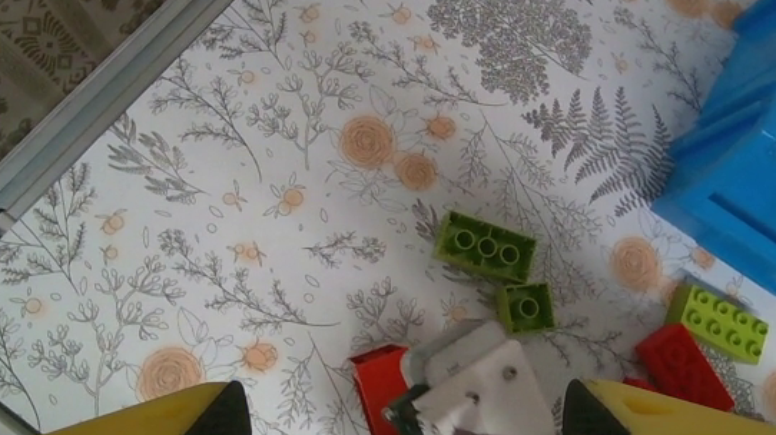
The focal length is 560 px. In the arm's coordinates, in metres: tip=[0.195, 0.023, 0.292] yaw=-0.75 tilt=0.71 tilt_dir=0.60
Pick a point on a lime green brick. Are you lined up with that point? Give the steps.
Lime green brick: at (526, 308)
Where the gripper would land if it went straight down: (325, 357)
Error right in the image ≈ 0.133 m
Error up in the image ≈ 0.030 m
Image right, in the arm's axes = (cos(yaw), sin(yaw)) = (cos(-0.75), sin(-0.75)) = (0.732, -0.682)
Image up, in the arm's axes = (-sin(yaw), cos(yaw)) = (0.682, 0.732)
Move = error right · image right + error up · image up = 0.133 · (0.732, -0.682) + 0.030 · (0.682, 0.732) = (0.118, -0.069) m
Target = tip + move = (0.195, 0.023) + (0.118, -0.069) = (0.313, -0.046) m
Length of the move = √(0.118² + (-0.069)²) = 0.137 m
Lined up (within 0.02 m)? 0.137 ≥ 0.02, so no
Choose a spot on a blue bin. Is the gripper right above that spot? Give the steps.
Blue bin: at (758, 186)
Where the gripper would land if it went straight down: (325, 357)
Error right in the image ≈ 0.338 m
Error up in the image ≈ 0.122 m
Image right, in the arm's axes = (cos(yaw), sin(yaw)) = (cos(-0.75), sin(-0.75)) = (0.732, -0.682)
Image up, in the arm's axes = (-sin(yaw), cos(yaw)) = (0.682, 0.732)
Move = error right · image right + error up · image up = 0.338 · (0.732, -0.682) + 0.122 · (0.682, 0.732) = (0.331, -0.141) m
Target = tip + move = (0.195, 0.023) + (0.331, -0.141) = (0.526, -0.118) m
Length of the move = √(0.331² + (-0.141)²) = 0.360 m
Lined up (within 0.02 m)? 0.360 ≥ 0.02, so no
